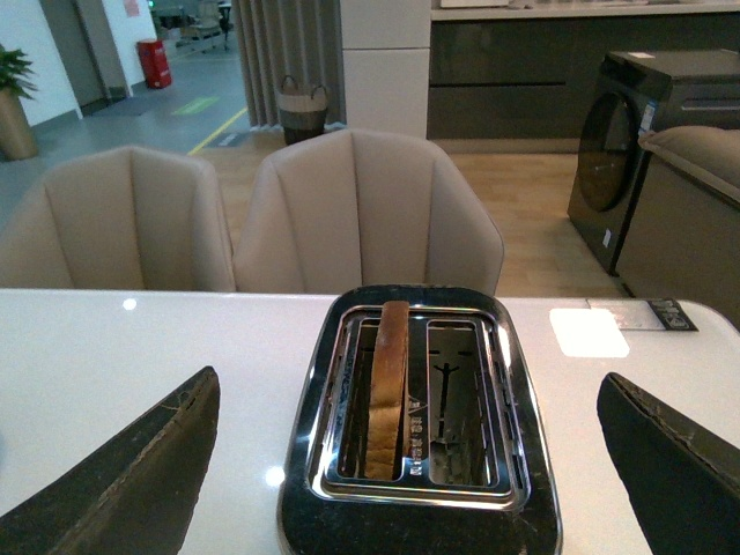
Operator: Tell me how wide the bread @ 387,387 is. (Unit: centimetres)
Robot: Edge to edge, the bread @ 387,387 spans 2.1 centimetres.
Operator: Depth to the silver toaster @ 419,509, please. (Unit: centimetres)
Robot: Relative to the camera, the silver toaster @ 419,509 sits at a depth of 23.8 centimetres.
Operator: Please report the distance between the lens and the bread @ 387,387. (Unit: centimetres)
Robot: Seen from the camera, the bread @ 387,387 lies at a depth of 27.4 centimetres.
